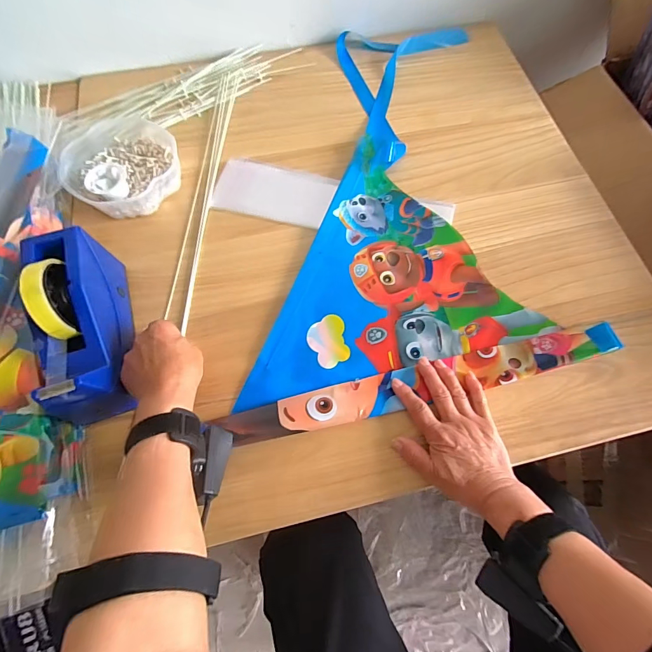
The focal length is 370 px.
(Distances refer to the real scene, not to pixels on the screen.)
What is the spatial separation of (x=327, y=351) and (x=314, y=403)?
68 mm

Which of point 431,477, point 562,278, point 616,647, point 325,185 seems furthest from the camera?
point 325,185

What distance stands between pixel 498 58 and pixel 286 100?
41.3 cm

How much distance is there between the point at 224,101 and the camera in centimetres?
63.8

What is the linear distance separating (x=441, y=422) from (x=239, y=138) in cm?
53.0

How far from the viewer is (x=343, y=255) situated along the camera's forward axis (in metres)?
0.518

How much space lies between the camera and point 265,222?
0.554 m

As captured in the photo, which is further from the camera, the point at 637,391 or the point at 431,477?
the point at 637,391

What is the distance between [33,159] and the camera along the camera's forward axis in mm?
507

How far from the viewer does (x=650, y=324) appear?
45.4cm

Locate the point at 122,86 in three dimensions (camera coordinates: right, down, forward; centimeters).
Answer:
(-35.6, -42.6, 68.9)

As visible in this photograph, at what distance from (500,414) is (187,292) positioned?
427 millimetres

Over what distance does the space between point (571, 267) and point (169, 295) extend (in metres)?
0.553

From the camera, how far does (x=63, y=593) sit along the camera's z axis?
0.243m

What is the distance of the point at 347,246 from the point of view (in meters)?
0.523

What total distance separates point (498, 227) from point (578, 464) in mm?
536

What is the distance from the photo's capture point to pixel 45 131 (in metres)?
0.629

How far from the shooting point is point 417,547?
2.685ft

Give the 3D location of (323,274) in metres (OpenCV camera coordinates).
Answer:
(-0.001, -0.070, 0.507)

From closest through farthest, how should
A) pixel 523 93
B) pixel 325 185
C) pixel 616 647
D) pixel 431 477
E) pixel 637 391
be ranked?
1. pixel 616 647
2. pixel 431 477
3. pixel 637 391
4. pixel 325 185
5. pixel 523 93

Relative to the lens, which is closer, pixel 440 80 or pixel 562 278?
pixel 562 278

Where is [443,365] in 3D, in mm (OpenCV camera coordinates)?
(145, 47, 443)
